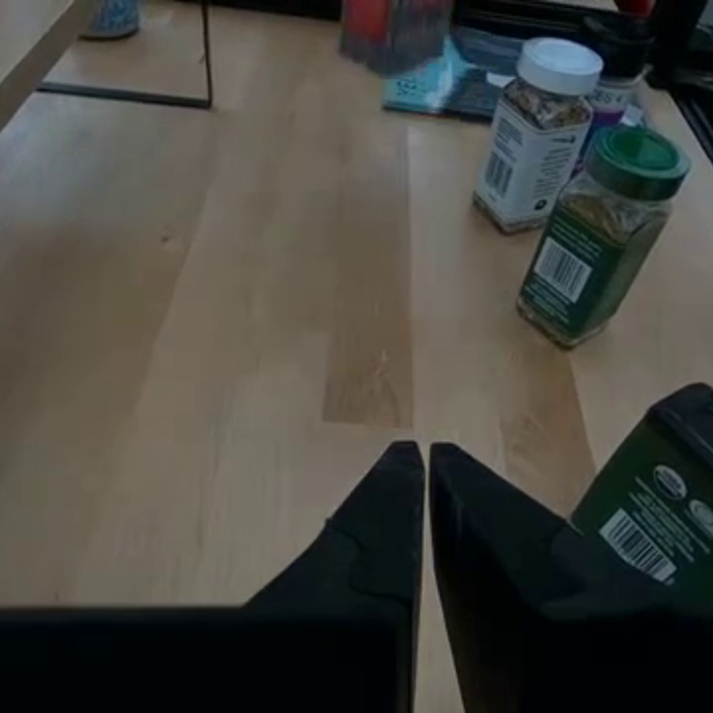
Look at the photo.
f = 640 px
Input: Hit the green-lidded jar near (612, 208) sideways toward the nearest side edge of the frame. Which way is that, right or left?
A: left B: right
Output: B
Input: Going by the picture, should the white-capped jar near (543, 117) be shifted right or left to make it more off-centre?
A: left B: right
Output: B
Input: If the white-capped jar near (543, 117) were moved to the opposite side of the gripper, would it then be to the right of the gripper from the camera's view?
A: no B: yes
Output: A
